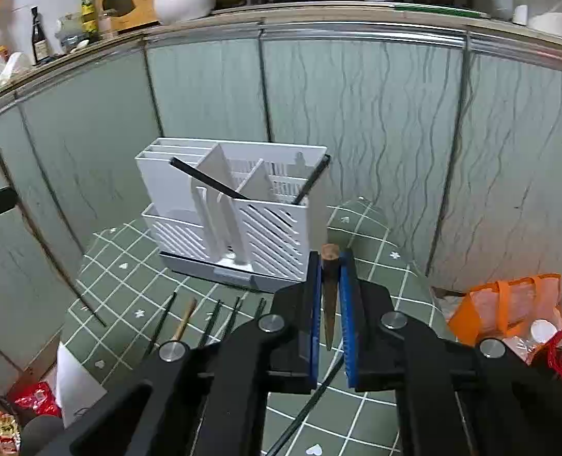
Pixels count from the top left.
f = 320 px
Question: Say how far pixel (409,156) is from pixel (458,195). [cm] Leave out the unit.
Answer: 14.0

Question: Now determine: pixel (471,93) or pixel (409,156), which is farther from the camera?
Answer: pixel (409,156)

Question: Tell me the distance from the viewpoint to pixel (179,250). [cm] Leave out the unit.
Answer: 43.7

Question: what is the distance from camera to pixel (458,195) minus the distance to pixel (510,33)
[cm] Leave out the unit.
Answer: 24.5

